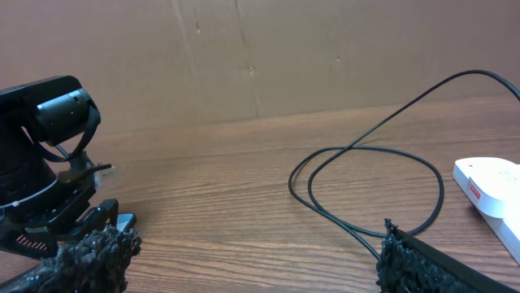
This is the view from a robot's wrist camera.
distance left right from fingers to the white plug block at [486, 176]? right by 0.245 m
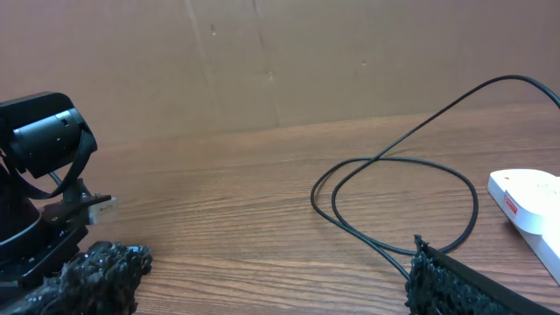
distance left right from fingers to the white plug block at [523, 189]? right by 0.245 m
